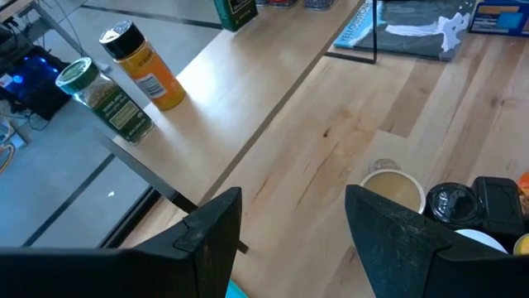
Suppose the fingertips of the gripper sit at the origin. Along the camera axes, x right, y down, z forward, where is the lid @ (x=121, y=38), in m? (-0.173, -0.146, 0.189)
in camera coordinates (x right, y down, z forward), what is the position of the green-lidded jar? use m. (-0.196, -0.074, 0.282)
